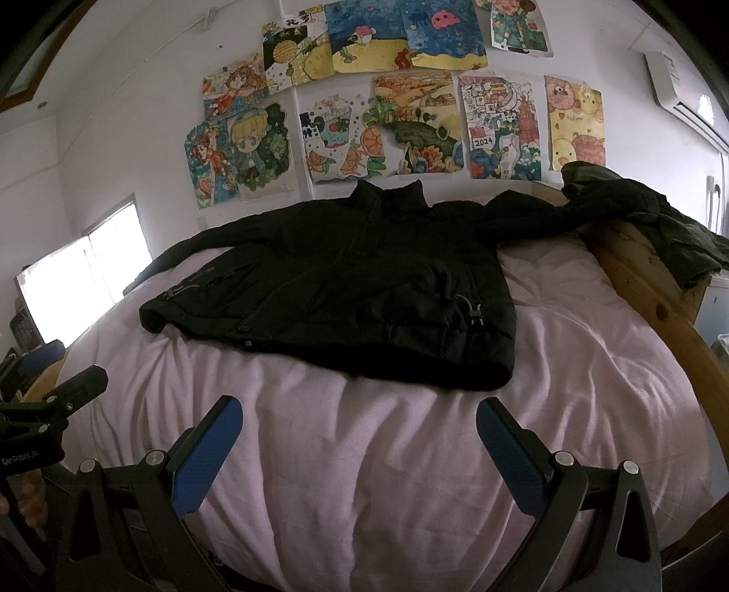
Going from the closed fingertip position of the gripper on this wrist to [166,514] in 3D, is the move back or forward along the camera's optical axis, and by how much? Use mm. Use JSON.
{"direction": "back", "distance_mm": 89}

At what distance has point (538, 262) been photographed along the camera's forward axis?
388 mm

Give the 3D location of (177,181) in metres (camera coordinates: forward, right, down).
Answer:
(0.932, -0.815, -0.586)

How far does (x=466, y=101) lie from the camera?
0.638m

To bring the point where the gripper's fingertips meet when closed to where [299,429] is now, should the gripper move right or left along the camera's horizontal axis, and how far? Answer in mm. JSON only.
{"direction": "left", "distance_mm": 42}

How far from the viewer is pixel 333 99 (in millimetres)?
702

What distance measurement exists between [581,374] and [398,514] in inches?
6.65

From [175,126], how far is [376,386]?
131.5 cm

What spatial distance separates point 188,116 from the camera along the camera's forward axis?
76.1cm

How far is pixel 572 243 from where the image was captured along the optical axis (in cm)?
40.7

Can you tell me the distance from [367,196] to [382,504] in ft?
2.372

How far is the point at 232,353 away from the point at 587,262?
52.7 cm

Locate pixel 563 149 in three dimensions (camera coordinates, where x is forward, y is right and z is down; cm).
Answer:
(63.3, 67.7, -55.5)

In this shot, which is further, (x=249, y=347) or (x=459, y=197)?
(x=459, y=197)

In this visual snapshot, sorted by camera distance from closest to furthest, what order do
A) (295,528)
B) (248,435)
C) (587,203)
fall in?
(295,528) → (248,435) → (587,203)

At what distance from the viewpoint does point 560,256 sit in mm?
383

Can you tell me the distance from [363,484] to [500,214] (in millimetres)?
553

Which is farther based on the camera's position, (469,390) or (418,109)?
(418,109)

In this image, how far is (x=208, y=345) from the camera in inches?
10.11

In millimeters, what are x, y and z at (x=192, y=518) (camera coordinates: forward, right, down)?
(124, -114, 138)

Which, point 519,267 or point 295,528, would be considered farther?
point 519,267

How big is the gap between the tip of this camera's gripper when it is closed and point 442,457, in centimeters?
6.8

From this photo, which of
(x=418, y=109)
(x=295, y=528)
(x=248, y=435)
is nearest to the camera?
(x=295, y=528)

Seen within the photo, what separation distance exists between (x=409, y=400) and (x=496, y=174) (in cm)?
86.3

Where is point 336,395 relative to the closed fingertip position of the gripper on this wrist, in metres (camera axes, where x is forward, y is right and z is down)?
(0.058, -0.018, 0.020)

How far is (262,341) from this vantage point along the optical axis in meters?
0.236

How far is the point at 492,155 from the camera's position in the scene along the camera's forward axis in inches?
28.24
